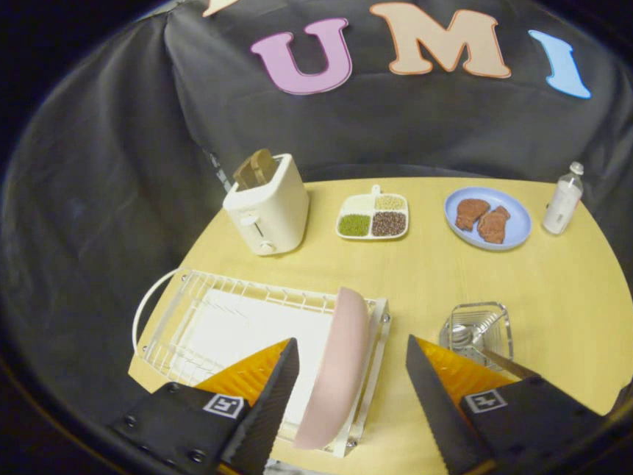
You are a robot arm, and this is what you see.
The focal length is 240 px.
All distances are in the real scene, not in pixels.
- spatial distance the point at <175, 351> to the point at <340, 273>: 42.1 cm
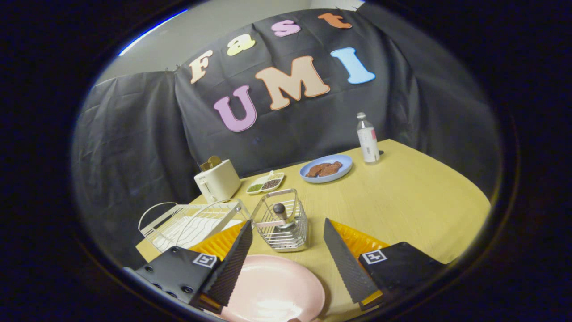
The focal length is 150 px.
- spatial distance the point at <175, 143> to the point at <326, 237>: 121.7 cm
